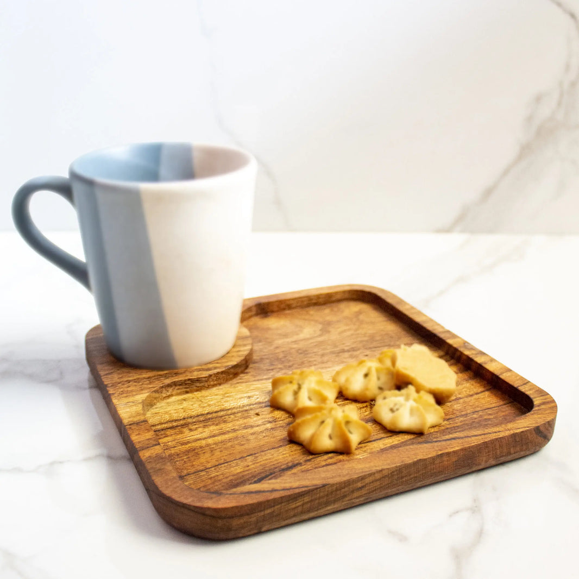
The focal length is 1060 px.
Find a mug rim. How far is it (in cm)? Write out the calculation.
Location: (160, 184)
Opposite edges: (68, 170), (254, 159)
Span in pixels = sqrt((254 - 68)^2 + (170 - 159)^2) = 186 px
Real span ≈ 8.5 cm
Distance = focal length * real span / span in pixels = 1060 * 8.5 / 186 = 48.4 cm
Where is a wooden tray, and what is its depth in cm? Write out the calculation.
Location: (249, 445)
Opposite edges: (121, 435), (545, 393)
Span in pixels = sqrt((545 - 121)^2 + (435 - 393)^2) = 426 px
Real span ≈ 19.1 cm
Distance = focal length * real span / span in pixels = 1060 * 19.1 / 426 = 47.5 cm
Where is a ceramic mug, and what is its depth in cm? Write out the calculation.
Location: (156, 245)
Opposite edges: (118, 148), (203, 363)
Span in pixels = sqrt((203 - 118)^2 + (363 - 148)^2) = 231 px
Real span ≈ 10.7 cm
Distance = focal length * real span / span in pixels = 1060 * 10.7 / 231 = 49.1 cm
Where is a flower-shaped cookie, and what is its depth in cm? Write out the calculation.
Location: (328, 428)
Opposite edges: (288, 428), (371, 429)
Span in pixels = sqrt((371 - 288)^2 + (429 - 428)^2) = 83 px
Real span ≈ 3.6 cm
Distance = focal length * real span / span in pixels = 1060 * 3.6 / 83 = 46.0 cm
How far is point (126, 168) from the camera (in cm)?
52.3
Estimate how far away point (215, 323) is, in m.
0.508
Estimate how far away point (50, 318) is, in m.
0.611
